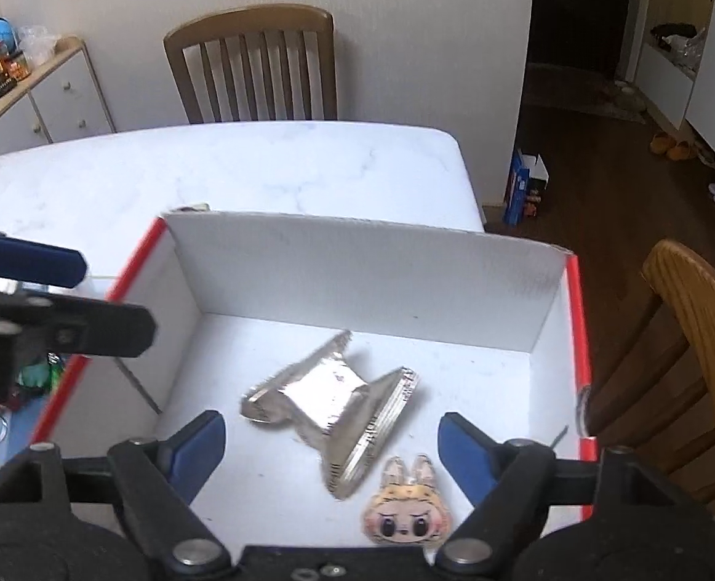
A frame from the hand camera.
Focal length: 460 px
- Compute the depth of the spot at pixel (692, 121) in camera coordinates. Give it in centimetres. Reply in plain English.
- In this image, the depth of the spot at pixel (692, 121) is roughly 181.2 cm.
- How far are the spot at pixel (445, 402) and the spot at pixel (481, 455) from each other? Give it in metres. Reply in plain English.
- The direct distance between the spot at pixel (445, 402) and the spot at pixel (481, 455) works out to 0.223 m.
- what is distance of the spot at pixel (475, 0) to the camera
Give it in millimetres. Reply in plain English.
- Measured from the camera, the spot at pixel (475, 0) is 1011 mm away.
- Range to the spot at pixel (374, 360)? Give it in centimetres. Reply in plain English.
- The spot at pixel (374, 360) is at a depth of 34.5 cm.
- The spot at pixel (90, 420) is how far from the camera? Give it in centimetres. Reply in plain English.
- From where the picture was taken, the spot at pixel (90, 420) is about 23.7 cm away.
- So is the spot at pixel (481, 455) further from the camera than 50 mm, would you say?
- Yes
